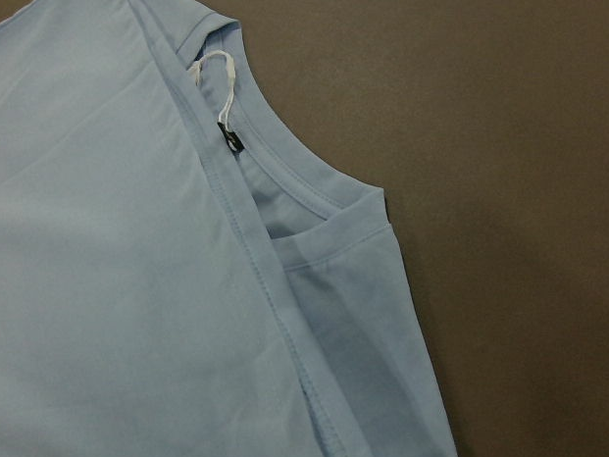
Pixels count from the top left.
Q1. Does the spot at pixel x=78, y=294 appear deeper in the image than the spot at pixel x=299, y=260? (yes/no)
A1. Yes.

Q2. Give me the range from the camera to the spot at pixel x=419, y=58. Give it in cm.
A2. The camera sees the spot at pixel x=419, y=58 at a depth of 23.8 centimetres.

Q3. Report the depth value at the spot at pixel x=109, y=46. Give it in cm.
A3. The spot at pixel x=109, y=46 is at a depth of 33.2 centimetres.

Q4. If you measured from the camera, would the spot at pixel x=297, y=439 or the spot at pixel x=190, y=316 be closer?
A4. In the comparison between the spot at pixel x=297, y=439 and the spot at pixel x=190, y=316, the closer to the camera is the spot at pixel x=297, y=439.

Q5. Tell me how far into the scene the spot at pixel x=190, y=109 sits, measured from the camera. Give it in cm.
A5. The spot at pixel x=190, y=109 lies at roughly 27.8 centimetres from the camera.

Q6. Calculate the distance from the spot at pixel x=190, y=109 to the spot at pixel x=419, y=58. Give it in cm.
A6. The straight-line distance between the spot at pixel x=190, y=109 and the spot at pixel x=419, y=58 is 13.7 centimetres.

